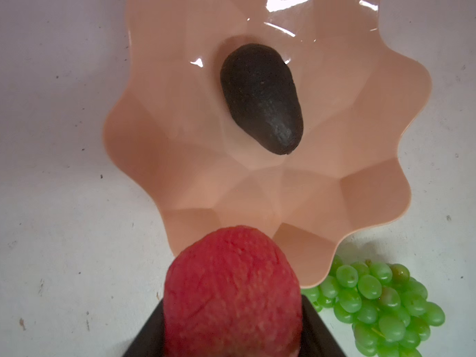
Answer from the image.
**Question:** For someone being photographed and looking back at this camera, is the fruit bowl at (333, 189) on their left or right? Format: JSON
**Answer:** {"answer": "left"}

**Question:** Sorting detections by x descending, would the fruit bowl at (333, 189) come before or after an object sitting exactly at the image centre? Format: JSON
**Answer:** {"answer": "before"}

